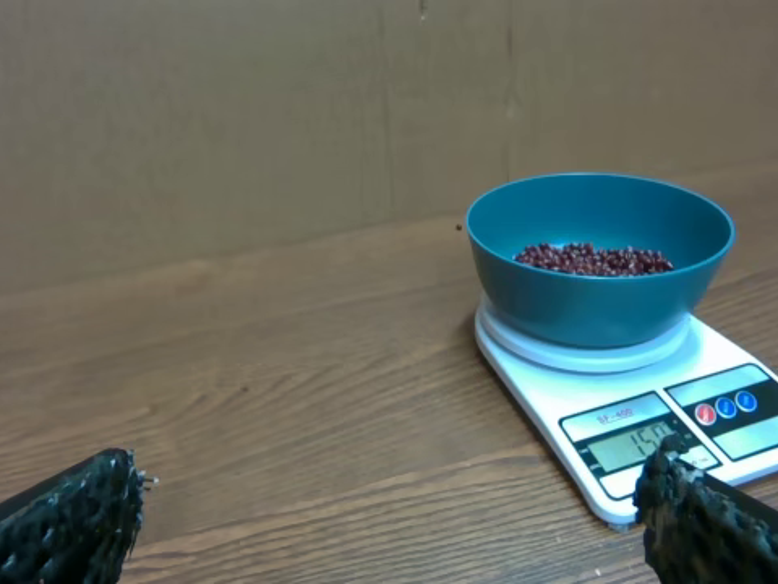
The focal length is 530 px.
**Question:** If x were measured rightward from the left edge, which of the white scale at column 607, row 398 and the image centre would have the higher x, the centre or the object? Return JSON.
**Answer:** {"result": "the object"}

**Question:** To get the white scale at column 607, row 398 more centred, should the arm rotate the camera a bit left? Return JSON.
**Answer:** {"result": "no"}

